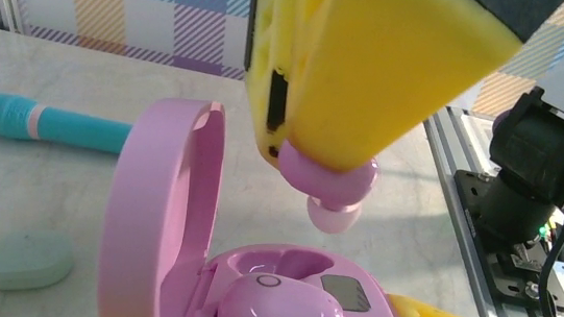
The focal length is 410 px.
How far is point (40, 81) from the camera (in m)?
0.54
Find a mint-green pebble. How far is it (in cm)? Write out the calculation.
Position in the image: (26, 262)
Endpoints: (23, 231), (27, 290)
Span in the image = sqrt((27 - 23)**2 + (290 - 231)**2) = 59 px
Real span ~ 4.3 cm
Distance = focal length * real span / span in the image = 410 * 4.3 / 59 = 29.9 cm
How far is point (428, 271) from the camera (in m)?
0.38
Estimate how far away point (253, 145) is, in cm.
50.3
